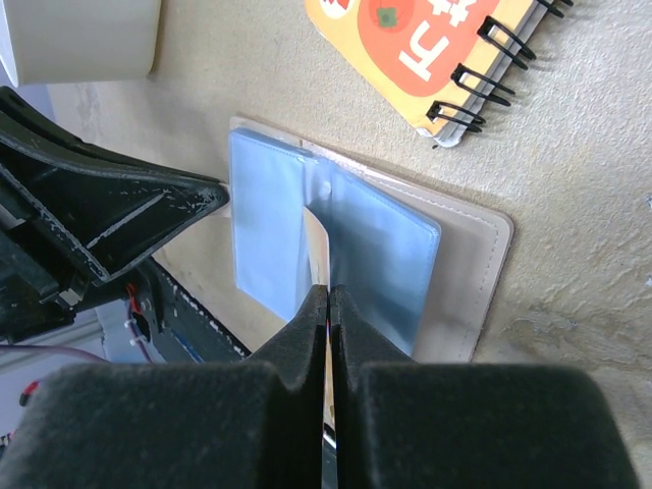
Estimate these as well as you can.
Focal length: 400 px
Camera distance of the spot at (462, 199) (millimeters)? Roughly is fine. Reply in plain English.
The camera is separated from the spot at (462, 199) by 132 mm.

Not the pixel distance, the real one: how far is the spot at (127, 264) from the spot at (376, 309) (millimeters)? Roughly is fine. Reply in plain English.
As the crow flies, the spot at (127, 264) to the spot at (376, 309) is 147 mm.

I need to know: is the spot at (376, 309) nearer the camera than the spot at (127, 264) is? Return a boolean.
True

which of the spot at (509, 431) and the spot at (546, 301) does the camera see from farther away
Reply in plain English.
Comparing the spot at (509, 431) with the spot at (546, 301), the object at greater depth is the spot at (546, 301).

How far into the scene is the spot at (438, 23), counting from the camera (millimeters)? Roughly is fine. Reply in plain English.
From the lens, the spot at (438, 23) is about 109 mm away.

Let me know the depth of the spot at (626, 428). Report lengths in millimeters. Roughly is fine. Reply in plain English.
The camera is separated from the spot at (626, 428) by 114 mm.

